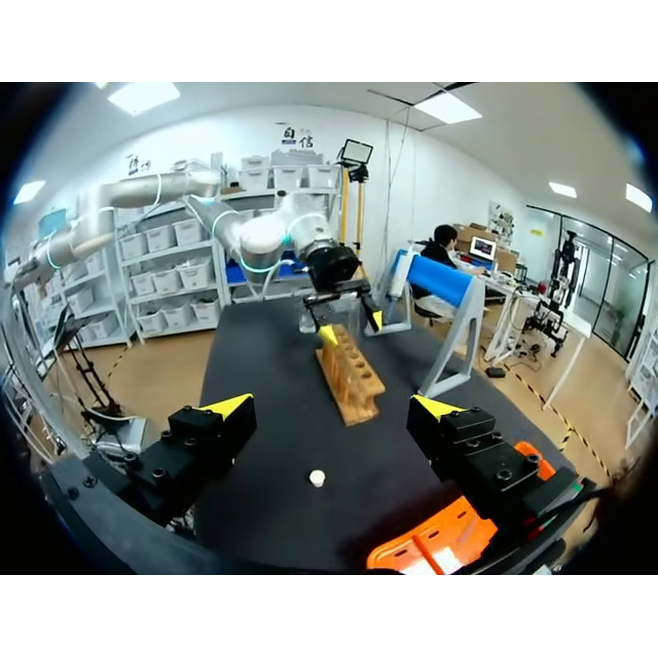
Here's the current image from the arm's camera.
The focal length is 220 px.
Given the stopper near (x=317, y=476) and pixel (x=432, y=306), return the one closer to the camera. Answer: the stopper near (x=317, y=476)
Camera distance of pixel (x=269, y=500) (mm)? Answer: 235 mm
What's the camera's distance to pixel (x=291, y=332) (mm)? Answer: 677 mm
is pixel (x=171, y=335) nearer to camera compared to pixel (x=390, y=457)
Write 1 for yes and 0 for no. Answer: 0
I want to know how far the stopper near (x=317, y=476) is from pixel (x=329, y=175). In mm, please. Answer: 2130 mm
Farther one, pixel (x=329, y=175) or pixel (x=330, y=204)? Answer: pixel (x=330, y=204)
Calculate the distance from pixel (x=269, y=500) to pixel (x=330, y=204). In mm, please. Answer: 2484 mm
